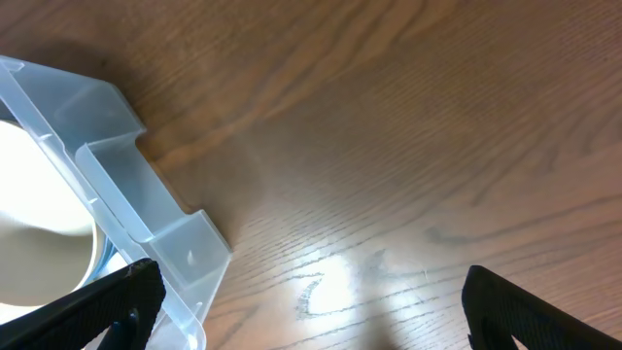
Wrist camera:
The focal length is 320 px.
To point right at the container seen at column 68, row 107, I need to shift 199mm to the left and 14mm up.
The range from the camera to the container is 257mm.
